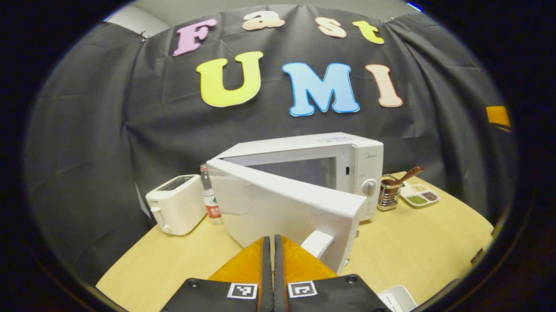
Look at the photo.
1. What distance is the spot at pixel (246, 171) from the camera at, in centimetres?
approximately 24.2 cm
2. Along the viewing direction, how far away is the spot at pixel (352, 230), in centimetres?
approximately 11.0 cm
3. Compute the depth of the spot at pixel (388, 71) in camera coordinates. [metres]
approximately 0.715 m
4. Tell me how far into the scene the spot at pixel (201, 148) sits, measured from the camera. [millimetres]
approximately 731 mm
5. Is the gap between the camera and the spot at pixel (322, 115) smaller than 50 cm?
no
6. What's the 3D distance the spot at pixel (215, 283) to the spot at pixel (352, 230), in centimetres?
approximately 10.8 cm
